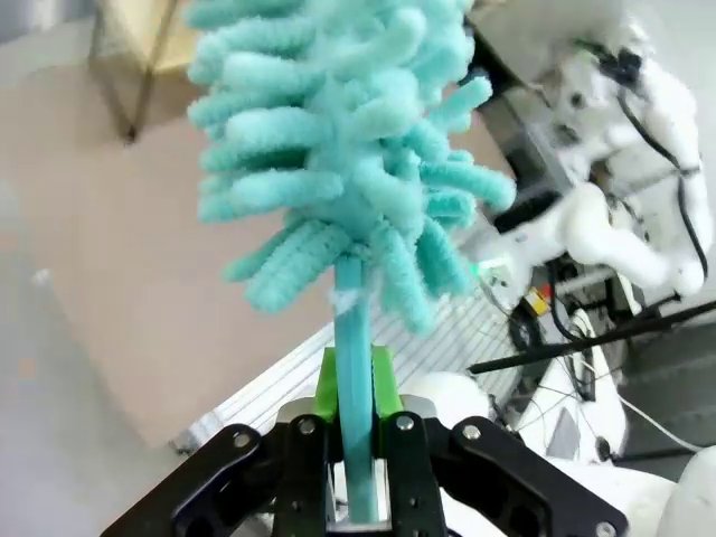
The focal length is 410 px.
camera to the point at (107, 26) distance pls
A rough figure will do.

502 mm

Which of the point at (186, 336) and the point at (74, 309) is the camera farther from?

the point at (186, 336)

Find the depth of the point at (483, 351). A rough figure will do.

1077 mm

What is the depth value of the point at (21, 220)? A rough figure will do.

408 mm

Compare the point at (251, 40) with the point at (67, 298): which one is closer to the camera?

the point at (251, 40)

